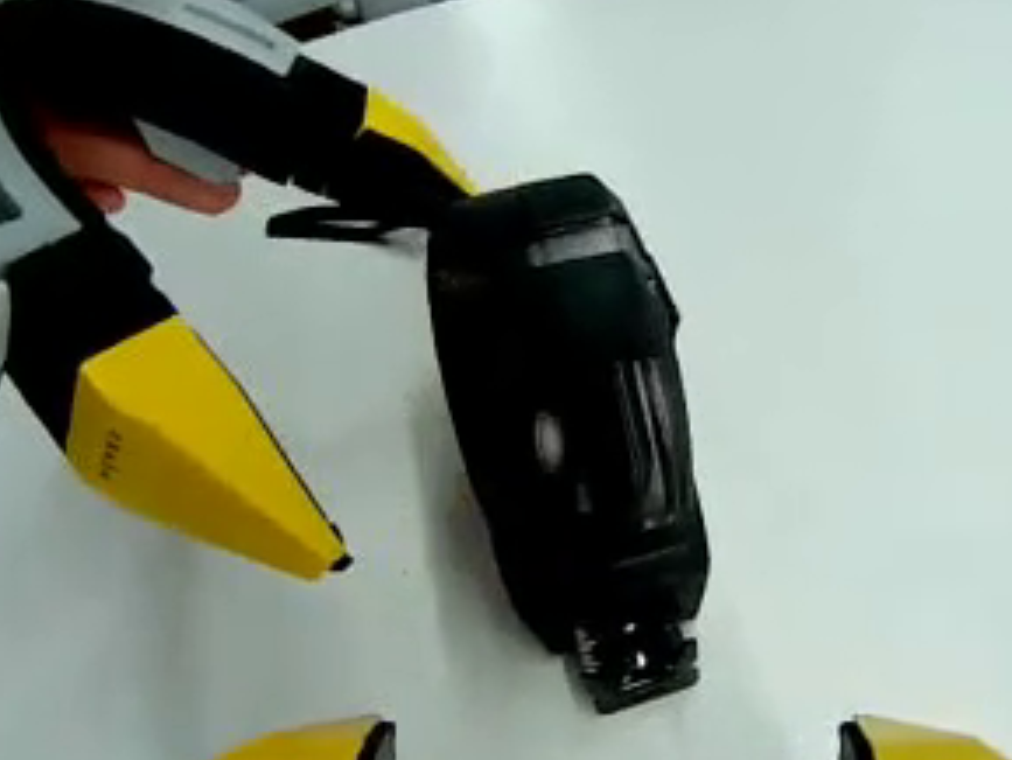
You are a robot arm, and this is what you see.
**How wide does the hand have to open to take the hair clipper (cm)? Leave out the unit.**
4.5

**What is the longest dimension of the hair clipper (cm)? Leave out the unit.**
11.2

**what is distance of the hair clipper to the camera
(in cm) Leave out the unit.**
13.3

